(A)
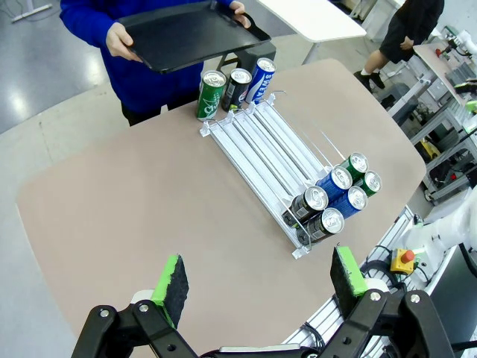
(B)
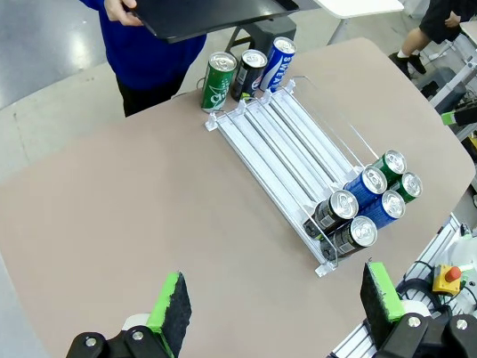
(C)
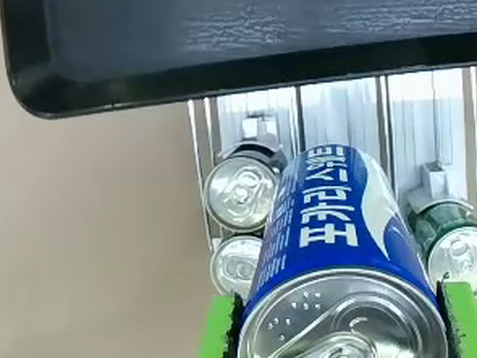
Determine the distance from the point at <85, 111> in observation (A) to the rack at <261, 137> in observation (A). Close to 1420 mm.
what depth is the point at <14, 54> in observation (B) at About 1654 mm.
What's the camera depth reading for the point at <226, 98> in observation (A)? Maybe 670 mm.
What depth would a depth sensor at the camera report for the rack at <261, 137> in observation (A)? Roughly 688 mm.
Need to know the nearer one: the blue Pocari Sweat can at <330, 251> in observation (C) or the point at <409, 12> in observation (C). Going with the blue Pocari Sweat can at <330, 251> in observation (C).
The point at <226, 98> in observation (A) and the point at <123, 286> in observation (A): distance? Best guess: 504 mm.
